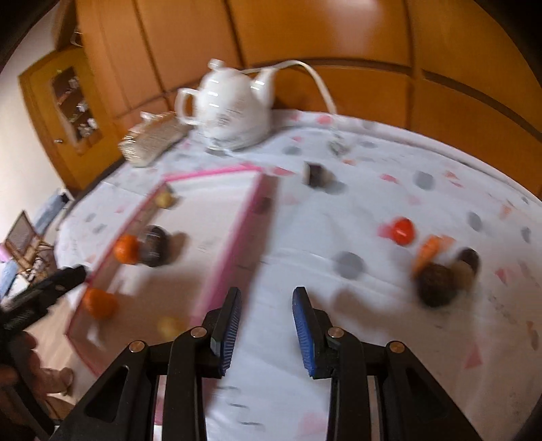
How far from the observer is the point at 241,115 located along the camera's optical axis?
12.88 inches

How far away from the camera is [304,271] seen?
7.26 inches

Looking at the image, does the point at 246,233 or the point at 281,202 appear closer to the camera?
the point at 246,233

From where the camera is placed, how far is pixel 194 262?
214 mm

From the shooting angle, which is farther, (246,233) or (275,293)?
(246,233)

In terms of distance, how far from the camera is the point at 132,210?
1.095 ft

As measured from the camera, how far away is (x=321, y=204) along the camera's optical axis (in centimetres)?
23.5

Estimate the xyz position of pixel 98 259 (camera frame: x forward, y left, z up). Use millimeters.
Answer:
(259, 275, -37)

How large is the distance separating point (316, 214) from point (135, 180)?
445 mm

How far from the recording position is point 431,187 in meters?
0.220

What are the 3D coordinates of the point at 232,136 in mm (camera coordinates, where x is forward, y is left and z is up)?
(355, 63, 187)

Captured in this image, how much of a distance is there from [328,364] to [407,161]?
33.7 centimetres

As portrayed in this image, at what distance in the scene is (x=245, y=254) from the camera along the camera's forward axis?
0.689ft

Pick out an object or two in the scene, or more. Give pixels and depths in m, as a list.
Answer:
- carrot (429,253): 0.156 m
- red tomato (402,231): 0.172 m

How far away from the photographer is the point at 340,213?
0.724 feet

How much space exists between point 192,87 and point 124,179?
34.4cm

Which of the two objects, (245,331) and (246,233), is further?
(246,233)

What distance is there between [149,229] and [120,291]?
8.8cm
